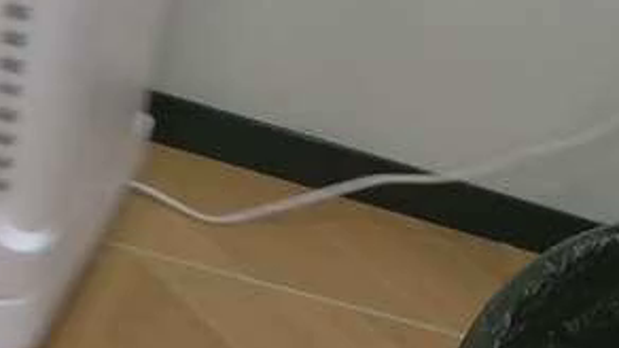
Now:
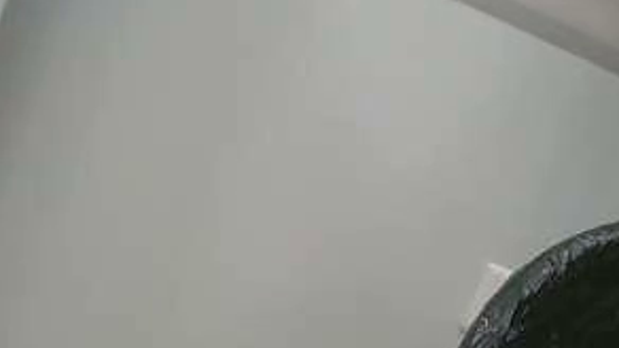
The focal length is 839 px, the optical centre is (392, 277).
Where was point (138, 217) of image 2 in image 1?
out of view
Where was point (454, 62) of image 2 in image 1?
out of view
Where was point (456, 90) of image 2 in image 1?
out of view
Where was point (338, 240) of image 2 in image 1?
out of view
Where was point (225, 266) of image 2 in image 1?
out of view
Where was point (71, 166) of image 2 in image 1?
out of view
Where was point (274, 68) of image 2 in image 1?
out of view
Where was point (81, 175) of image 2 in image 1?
out of view
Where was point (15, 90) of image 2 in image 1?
out of view
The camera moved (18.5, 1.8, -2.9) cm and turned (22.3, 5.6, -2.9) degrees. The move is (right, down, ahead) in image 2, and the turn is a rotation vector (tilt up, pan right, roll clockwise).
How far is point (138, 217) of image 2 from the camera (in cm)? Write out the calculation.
Match in image 1: out of view, so can't triangulate
Estimated depth: about 94.4 cm
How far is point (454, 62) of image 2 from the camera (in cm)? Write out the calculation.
Match in image 1: out of view, so can't triangulate
Estimated depth: about 94.7 cm
